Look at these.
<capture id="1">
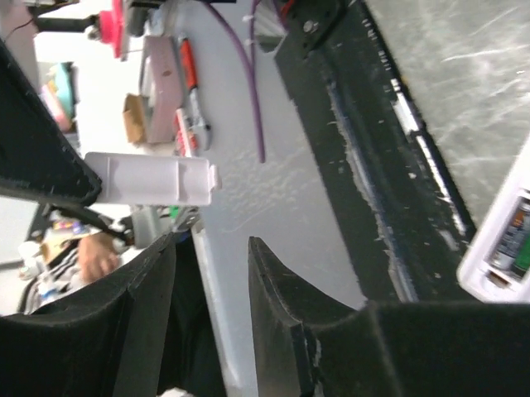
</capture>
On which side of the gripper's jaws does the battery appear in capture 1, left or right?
Right.
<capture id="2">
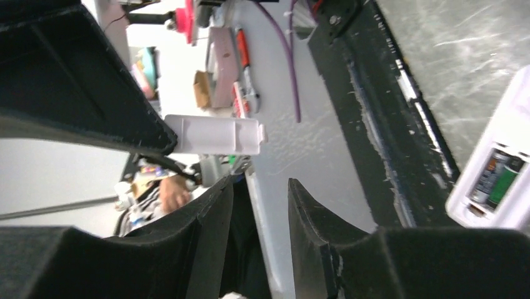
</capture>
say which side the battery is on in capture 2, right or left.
Right.
